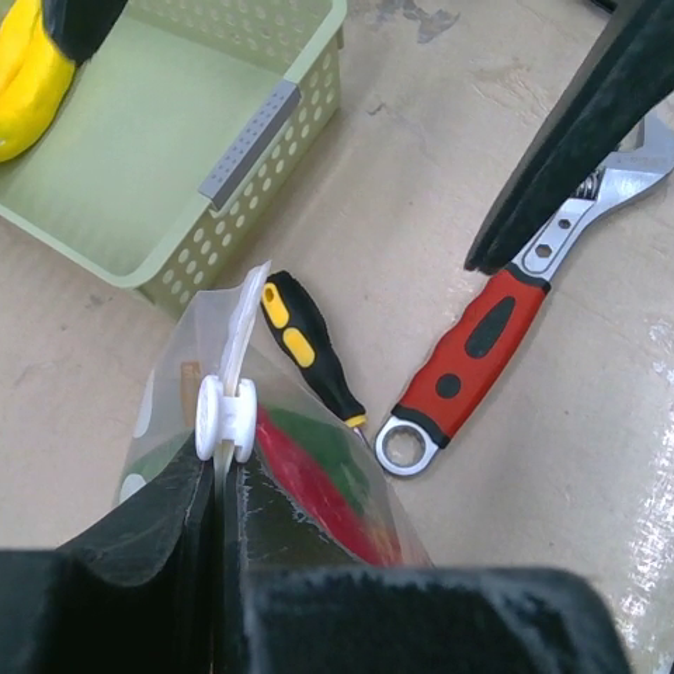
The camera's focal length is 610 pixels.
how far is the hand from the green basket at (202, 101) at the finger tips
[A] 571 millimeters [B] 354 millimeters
[B]
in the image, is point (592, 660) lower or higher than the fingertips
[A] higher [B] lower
[B]
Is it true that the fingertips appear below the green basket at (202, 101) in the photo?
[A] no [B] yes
[B]
